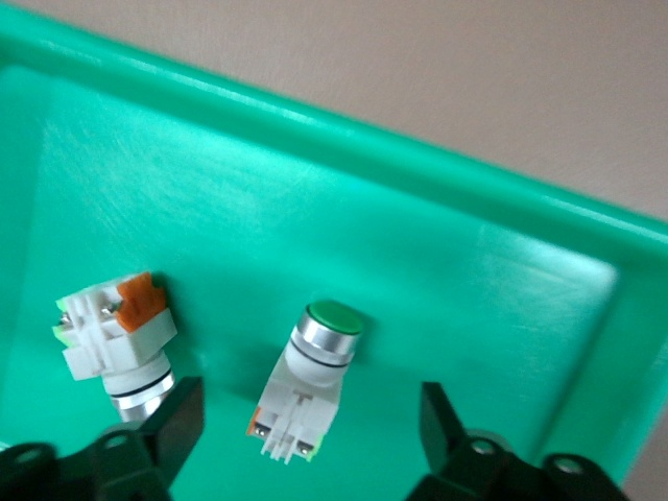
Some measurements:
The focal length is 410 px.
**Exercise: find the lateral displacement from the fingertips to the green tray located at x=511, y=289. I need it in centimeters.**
The horizontal offset in the image from the tool tip to the green tray located at x=511, y=289 is 9.0 cm to the right.

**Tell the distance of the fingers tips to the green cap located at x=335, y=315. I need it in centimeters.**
The separation between the fingertips and the green cap located at x=335, y=315 measures 3.9 cm.

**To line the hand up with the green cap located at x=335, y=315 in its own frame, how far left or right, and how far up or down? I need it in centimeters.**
To center the green cap located at x=335, y=315 on the tool axis, the gripper moves 1.0 cm to the right and 3.5 cm up.

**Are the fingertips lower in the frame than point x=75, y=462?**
No.

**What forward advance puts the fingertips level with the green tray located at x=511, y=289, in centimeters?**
Measured along the approach axis, the fingertips are short of the green tray located at x=511, y=289 by 2.3 cm.

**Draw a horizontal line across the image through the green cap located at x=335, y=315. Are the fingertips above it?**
No.

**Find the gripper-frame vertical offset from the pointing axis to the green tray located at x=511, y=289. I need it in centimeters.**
The up/down offset of the green tray located at x=511, y=289 from the tool axis, in gripper coordinates, is 4.5 cm up.

